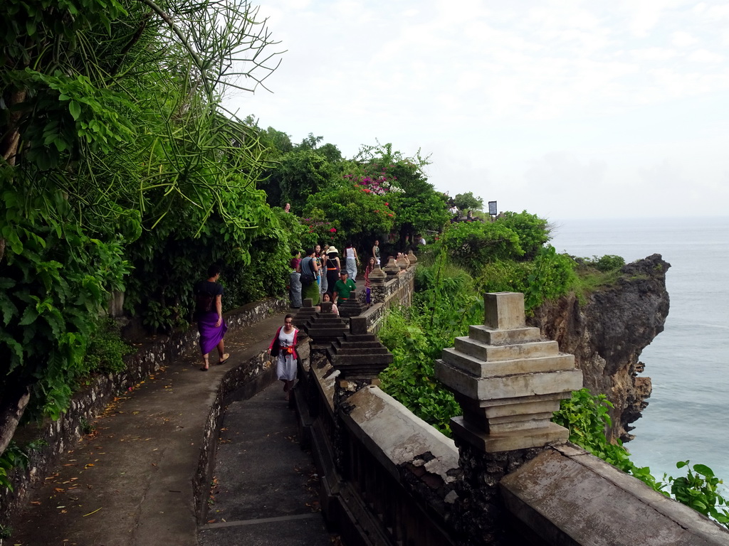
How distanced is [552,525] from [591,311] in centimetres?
2783

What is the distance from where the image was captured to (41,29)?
3.86 meters

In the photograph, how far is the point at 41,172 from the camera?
3699mm

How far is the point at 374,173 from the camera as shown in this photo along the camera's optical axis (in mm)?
29219

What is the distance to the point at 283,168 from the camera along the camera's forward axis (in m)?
28.4

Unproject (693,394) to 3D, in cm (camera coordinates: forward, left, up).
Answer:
(5097, -2719, -1002)

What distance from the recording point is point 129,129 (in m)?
3.88

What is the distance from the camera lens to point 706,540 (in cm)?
189

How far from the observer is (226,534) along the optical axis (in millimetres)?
5316

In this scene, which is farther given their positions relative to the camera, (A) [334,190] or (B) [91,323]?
(A) [334,190]

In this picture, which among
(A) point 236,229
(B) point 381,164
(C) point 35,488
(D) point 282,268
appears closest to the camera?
(C) point 35,488

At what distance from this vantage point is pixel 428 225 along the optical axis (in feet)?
92.9

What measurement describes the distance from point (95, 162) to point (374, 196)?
2115 cm

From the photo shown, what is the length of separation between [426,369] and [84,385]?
4.05m

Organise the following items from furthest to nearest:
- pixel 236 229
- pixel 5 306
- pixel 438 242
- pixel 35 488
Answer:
pixel 438 242 > pixel 236 229 > pixel 35 488 > pixel 5 306

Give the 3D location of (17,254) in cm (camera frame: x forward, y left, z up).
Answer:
(427, 240, 13)

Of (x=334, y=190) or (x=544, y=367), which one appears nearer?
(x=544, y=367)

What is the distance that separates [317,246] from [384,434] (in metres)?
13.2

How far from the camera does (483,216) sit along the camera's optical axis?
40.3 m

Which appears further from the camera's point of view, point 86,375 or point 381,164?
point 381,164

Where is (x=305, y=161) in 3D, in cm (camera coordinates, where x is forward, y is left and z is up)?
(2898, 276, 527)

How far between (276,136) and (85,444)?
35.9 m

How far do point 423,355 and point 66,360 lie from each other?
13.3 ft
